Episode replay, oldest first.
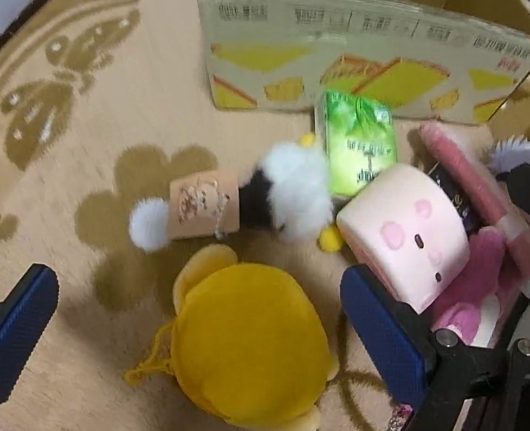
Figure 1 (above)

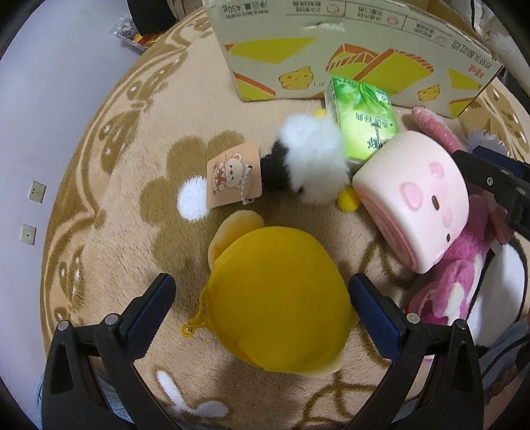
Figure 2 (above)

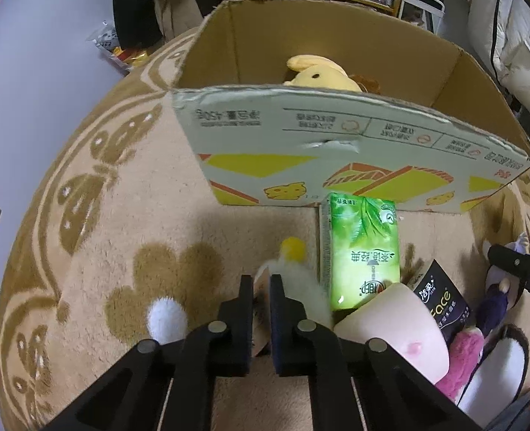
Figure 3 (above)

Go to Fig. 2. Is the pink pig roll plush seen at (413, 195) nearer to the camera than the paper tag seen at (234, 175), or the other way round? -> Between the paper tag seen at (234, 175) and the pink pig roll plush seen at (413, 195), the one that comes first in depth is the pink pig roll plush.
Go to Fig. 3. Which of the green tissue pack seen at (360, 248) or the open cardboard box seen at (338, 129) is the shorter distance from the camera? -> Out of the green tissue pack seen at (360, 248) and the open cardboard box seen at (338, 129), closest to the camera is the open cardboard box.
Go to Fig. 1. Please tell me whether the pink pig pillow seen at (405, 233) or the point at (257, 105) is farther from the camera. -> Between the pink pig pillow seen at (405, 233) and the point at (257, 105), the object deeper in the scene is the point at (257, 105).
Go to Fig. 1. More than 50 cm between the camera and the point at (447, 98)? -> No
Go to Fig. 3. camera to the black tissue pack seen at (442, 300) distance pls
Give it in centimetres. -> The black tissue pack seen at (442, 300) appears at a camera distance of 12.4 cm.
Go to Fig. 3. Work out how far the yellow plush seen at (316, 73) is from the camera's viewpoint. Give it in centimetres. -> Relative to the camera, the yellow plush seen at (316, 73) sits at a depth of 16.1 cm.
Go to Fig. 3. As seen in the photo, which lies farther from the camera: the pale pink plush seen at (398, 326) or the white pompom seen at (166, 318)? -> For the pale pink plush seen at (398, 326) versus the white pompom seen at (166, 318), the deeper object is the white pompom.
